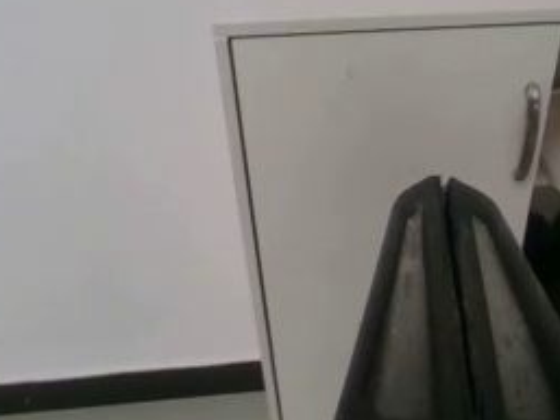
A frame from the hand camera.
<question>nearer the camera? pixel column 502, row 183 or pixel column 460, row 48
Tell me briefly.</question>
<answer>Going with pixel column 460, row 48.</answer>
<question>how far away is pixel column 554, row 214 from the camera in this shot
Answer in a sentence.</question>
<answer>I'd say 96.1 cm.</answer>
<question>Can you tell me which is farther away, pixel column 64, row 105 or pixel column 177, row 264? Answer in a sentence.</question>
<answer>Pixel column 177, row 264 is farther.</answer>
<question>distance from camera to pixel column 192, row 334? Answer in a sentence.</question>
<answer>It's roughly 114.0 cm from the lens.</answer>
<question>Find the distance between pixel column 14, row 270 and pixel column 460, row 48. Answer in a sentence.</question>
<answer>The distance is about 74.8 cm.</answer>
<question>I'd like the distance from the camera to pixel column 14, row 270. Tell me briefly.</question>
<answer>About 104.3 cm from the camera.</answer>
